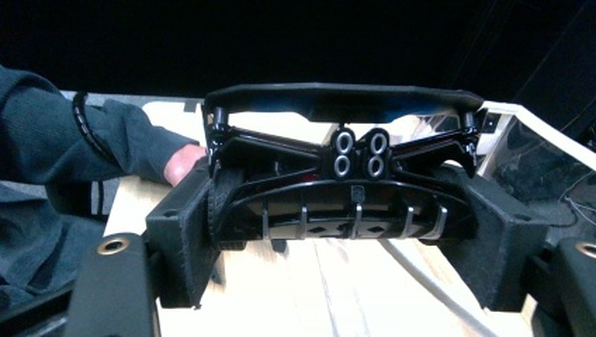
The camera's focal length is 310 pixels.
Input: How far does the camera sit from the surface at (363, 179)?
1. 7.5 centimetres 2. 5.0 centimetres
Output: 1. 7.5 centimetres
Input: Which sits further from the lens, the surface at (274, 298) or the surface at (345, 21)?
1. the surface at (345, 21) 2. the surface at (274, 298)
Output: 1. the surface at (345, 21)
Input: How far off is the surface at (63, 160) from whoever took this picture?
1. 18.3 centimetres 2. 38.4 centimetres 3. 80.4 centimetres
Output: 2. 38.4 centimetres
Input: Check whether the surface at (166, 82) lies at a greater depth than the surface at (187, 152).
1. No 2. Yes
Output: 2. Yes
